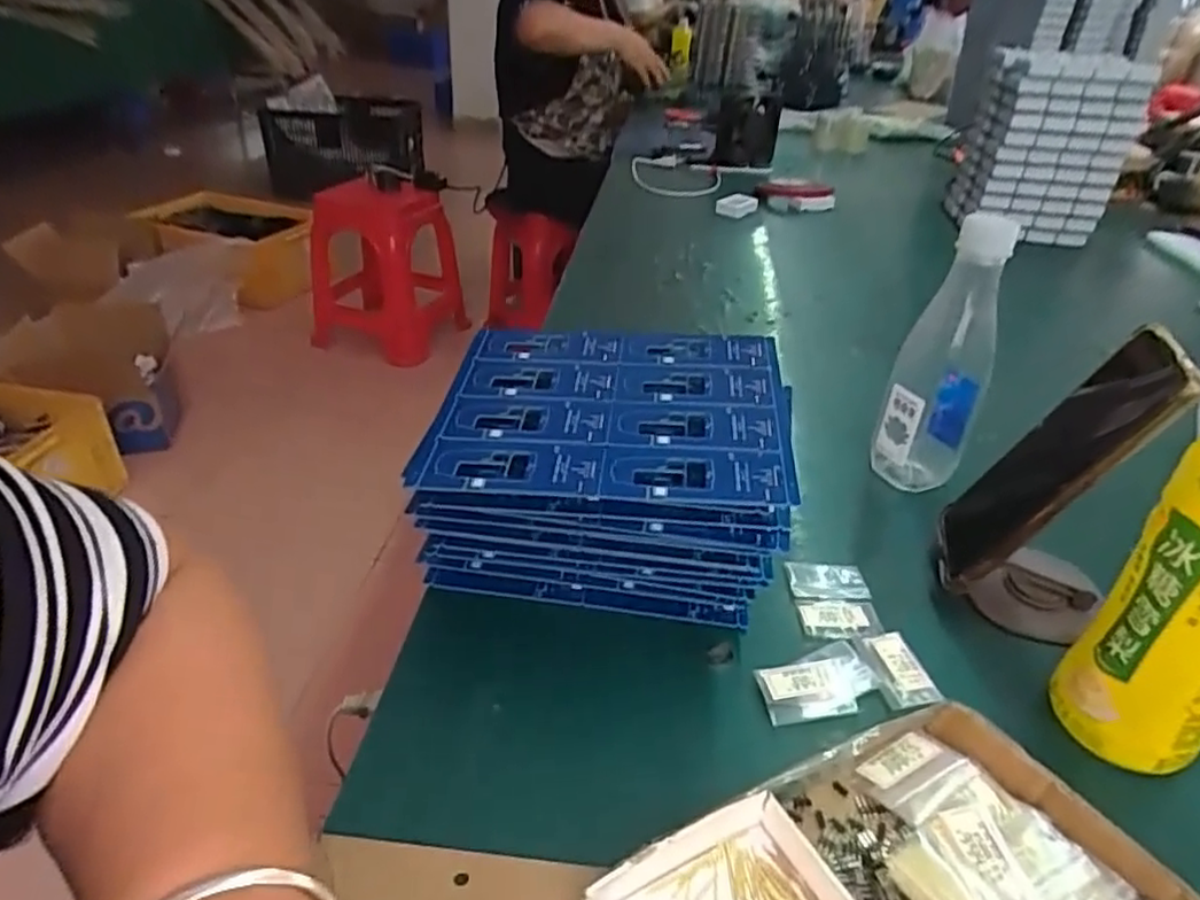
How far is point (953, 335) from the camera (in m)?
0.494
